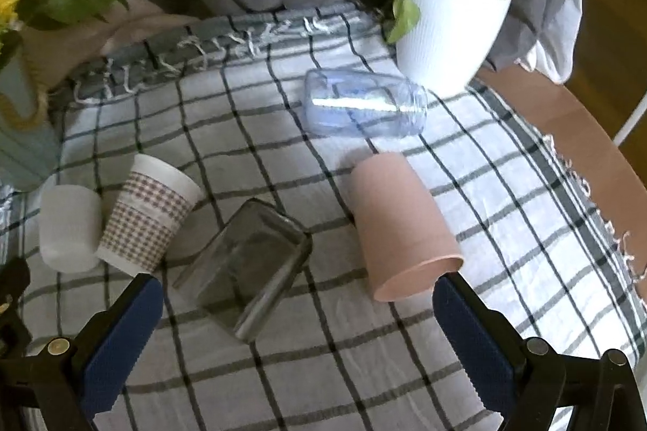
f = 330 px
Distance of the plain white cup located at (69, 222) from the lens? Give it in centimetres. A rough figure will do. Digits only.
24

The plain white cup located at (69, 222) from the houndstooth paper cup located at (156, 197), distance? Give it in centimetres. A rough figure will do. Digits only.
9

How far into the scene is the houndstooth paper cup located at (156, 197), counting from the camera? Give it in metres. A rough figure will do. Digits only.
0.25

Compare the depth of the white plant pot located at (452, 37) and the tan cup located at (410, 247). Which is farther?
white plant pot

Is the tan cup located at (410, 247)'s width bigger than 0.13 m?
no

